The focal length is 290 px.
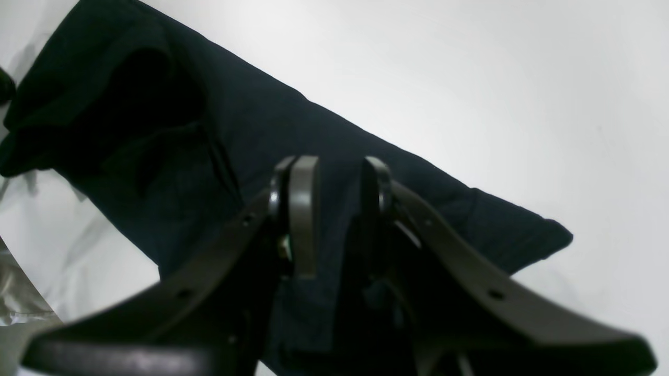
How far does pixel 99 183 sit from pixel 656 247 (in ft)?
1.374

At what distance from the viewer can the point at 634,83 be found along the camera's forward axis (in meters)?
0.190

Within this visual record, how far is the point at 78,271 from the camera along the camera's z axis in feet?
0.853

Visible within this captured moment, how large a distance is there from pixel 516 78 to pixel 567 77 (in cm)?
3.3

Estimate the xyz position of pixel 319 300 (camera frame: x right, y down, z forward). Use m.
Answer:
(-0.012, 0.080, 0.205)

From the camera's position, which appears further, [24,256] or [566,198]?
[24,256]

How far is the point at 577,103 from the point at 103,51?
393mm

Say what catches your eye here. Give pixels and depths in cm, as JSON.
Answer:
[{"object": "t-shirt", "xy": [235, 115], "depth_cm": 24.1}]

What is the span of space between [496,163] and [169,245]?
0.257 metres

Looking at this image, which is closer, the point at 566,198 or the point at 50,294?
the point at 566,198

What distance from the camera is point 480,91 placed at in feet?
0.695

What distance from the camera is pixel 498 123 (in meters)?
0.206

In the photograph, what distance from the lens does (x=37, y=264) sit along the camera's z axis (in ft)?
0.887

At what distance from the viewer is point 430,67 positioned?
0.222 meters

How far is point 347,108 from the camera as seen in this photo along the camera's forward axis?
23.1 cm

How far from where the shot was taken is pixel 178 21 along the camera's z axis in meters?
0.278

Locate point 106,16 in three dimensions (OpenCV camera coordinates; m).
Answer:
(-0.218, -0.163, 0.268)

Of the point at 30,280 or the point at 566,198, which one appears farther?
the point at 30,280
